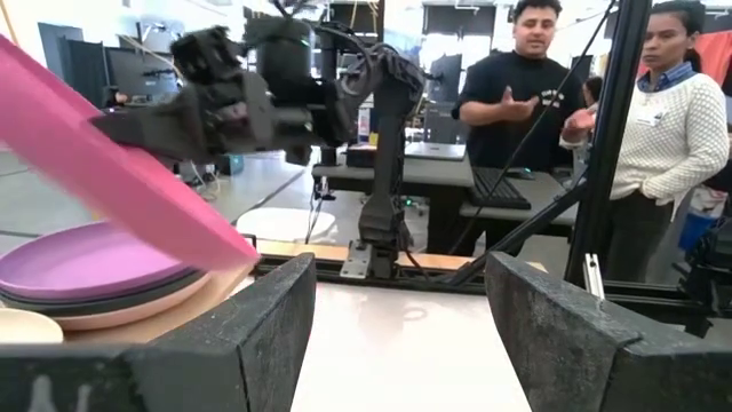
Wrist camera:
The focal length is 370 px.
For this image, determine the depth of the purple plate at 79,260. Report lengths in cm.
Answer: 39.9
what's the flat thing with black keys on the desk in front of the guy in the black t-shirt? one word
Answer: keyboard
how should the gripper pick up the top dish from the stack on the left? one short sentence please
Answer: pinch it gently by the rim and lift it straight up so the ones below don't shift.
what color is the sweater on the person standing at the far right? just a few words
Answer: white or cream
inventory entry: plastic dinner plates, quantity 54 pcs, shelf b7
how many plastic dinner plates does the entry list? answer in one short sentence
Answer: the entry lists 54 pcs of plastic dinner plates.
